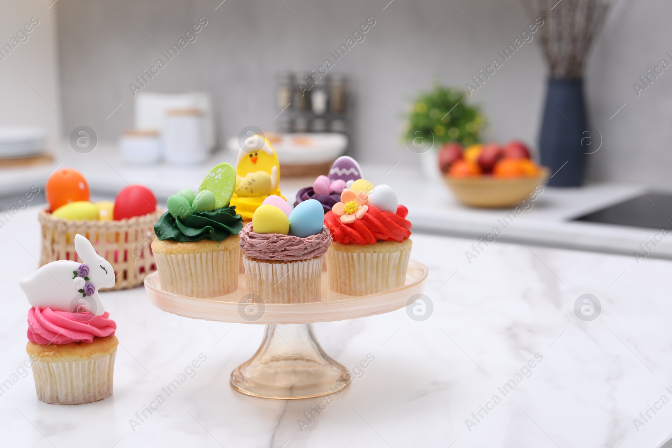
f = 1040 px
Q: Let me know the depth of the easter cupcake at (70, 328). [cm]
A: 80.0
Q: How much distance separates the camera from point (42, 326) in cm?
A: 79.6
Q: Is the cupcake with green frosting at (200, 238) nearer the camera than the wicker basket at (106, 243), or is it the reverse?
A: cupcake with green frosting
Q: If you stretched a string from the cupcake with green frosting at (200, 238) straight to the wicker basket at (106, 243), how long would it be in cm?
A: 20.9
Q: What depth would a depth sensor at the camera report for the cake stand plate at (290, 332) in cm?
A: 86.9
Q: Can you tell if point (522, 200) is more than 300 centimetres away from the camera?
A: no
